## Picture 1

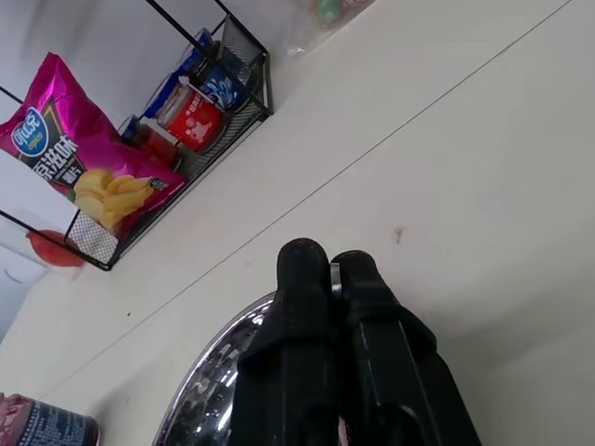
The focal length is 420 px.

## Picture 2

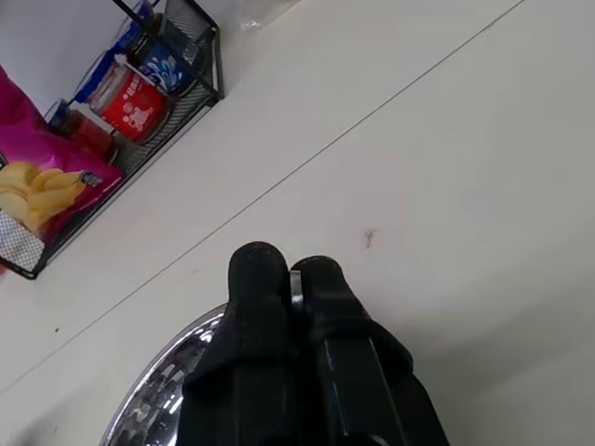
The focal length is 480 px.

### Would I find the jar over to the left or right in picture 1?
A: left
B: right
A

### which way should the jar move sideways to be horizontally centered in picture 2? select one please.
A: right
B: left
A

